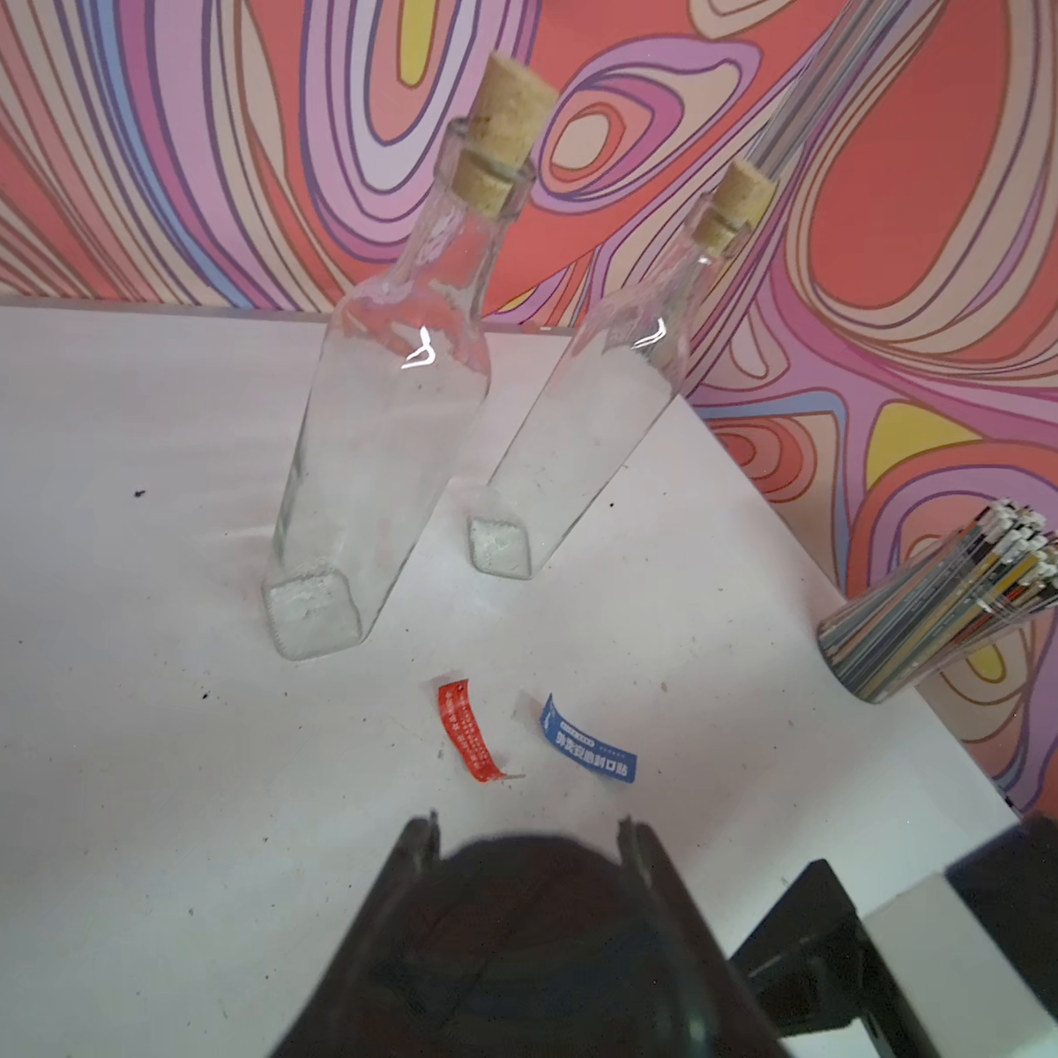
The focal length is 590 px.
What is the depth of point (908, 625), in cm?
50.2
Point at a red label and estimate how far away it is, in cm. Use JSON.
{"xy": [460, 725], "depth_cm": 34.9}
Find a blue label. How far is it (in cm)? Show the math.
Pixel: (601, 758)
Opposite edges: (542, 715), (634, 778)
Span in pixels = √((634 − 542)² + (778 − 715)²) = 112 px
True span ≈ 6.8 cm
Distance = focal length × true span ÷ span in pixels = 590 × 6.8 ÷ 112 = 35.8 cm
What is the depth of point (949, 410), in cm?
61.4
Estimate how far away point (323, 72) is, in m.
0.418
